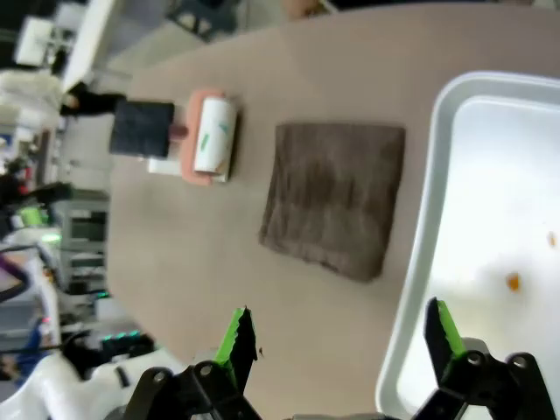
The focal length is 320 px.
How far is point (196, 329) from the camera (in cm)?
50.7
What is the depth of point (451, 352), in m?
0.081
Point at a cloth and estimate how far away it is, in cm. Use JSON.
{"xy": [337, 197], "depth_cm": 33.5}
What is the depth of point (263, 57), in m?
0.426
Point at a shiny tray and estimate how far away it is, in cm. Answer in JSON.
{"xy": [490, 220], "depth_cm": 24.2}
